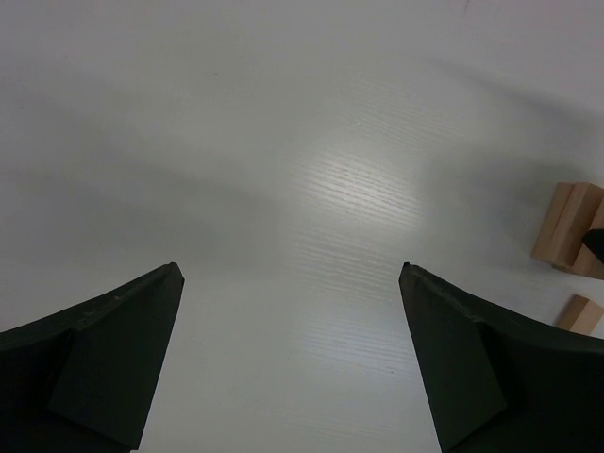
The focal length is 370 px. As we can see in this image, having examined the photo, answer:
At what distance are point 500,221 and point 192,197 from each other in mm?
273

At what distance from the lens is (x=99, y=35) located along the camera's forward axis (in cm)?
26.3

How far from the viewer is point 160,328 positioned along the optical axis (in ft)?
0.426

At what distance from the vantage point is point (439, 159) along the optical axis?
31.9 cm

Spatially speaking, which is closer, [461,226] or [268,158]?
[268,158]

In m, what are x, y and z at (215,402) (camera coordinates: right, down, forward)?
(-0.080, 0.156, 0.327)

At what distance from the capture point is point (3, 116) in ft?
0.862

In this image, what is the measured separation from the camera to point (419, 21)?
0.971 feet

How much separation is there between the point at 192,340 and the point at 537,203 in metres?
0.335

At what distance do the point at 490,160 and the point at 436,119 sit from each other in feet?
0.209

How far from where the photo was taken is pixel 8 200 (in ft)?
0.895

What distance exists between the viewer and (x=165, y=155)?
0.932 ft

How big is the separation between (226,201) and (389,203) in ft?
0.452

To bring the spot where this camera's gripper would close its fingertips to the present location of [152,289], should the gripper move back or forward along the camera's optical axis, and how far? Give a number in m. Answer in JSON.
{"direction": "back", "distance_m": 0.025}

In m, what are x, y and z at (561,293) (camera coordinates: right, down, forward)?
(0.253, 0.065, 0.363)

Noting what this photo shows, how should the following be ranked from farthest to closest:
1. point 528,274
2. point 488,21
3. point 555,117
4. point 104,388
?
point 528,274, point 555,117, point 488,21, point 104,388

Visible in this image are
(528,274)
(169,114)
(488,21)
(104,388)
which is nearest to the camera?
(104,388)

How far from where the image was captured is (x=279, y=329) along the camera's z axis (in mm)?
324

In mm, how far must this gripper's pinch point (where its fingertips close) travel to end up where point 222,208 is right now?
164

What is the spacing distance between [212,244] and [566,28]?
35.3cm

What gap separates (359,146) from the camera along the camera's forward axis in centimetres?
30.6

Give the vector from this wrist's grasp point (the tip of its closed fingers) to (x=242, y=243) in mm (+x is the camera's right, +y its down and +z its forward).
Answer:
(-46, -5, 156)

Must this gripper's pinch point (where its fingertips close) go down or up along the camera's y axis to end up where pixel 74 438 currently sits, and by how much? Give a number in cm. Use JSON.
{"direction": "down", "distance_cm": 2.9}

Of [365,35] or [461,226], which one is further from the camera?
[461,226]

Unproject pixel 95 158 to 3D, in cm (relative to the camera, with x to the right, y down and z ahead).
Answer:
(-15.8, -5.2, 27.7)

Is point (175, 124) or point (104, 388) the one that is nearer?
point (104, 388)

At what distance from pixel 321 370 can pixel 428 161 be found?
0.687ft
